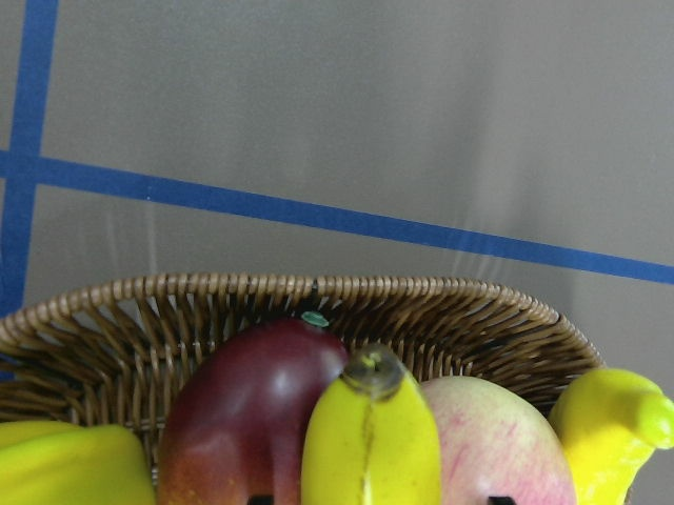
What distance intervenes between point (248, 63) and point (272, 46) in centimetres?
1.2

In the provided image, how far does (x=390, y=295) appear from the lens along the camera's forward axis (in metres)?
0.180

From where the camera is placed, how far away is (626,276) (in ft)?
0.855

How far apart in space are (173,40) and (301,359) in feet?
0.417

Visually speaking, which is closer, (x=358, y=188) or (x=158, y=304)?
(x=158, y=304)

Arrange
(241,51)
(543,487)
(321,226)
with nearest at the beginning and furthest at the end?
1. (543,487)
2. (241,51)
3. (321,226)

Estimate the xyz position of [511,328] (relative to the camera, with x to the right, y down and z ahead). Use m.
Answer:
(0.075, 0.034, 0.209)

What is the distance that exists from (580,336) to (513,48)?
0.428ft

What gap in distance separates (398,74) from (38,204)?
0.152 m

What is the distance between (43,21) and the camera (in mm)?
170

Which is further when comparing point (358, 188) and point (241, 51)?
point (358, 188)

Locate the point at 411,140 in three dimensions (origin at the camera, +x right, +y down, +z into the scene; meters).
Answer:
(0.033, -0.049, 0.215)

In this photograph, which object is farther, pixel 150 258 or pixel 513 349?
pixel 513 349

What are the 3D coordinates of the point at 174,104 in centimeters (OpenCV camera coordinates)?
(-6.2, -5.6, 18.6)

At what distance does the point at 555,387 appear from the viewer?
224 millimetres

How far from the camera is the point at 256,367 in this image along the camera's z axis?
0.514ft

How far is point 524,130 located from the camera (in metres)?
0.229

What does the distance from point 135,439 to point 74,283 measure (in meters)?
0.064

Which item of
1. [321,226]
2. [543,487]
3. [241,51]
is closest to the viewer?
[543,487]

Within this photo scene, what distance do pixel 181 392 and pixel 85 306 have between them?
42 mm

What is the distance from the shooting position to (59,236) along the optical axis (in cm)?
18.3

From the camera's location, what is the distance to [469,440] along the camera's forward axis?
0.166m

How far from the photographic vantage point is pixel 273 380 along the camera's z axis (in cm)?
15.4
